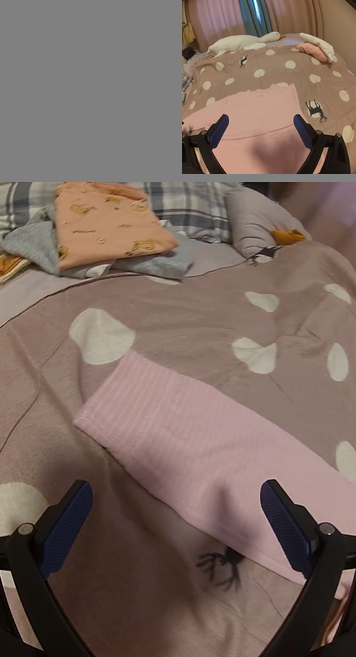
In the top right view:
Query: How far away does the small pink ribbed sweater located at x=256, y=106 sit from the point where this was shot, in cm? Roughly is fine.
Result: 32 centimeters.
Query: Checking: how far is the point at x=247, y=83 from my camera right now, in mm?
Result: Looks like 450 millimeters.
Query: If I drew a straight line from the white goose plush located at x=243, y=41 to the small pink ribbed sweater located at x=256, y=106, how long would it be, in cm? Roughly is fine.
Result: Best guess: 63 centimeters.
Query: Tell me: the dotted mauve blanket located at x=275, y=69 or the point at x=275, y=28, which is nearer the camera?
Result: The dotted mauve blanket located at x=275, y=69 is in front.
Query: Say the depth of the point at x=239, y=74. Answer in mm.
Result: It's roughly 522 millimeters from the lens.
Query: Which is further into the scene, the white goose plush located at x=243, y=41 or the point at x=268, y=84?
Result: The white goose plush located at x=243, y=41 is more distant.
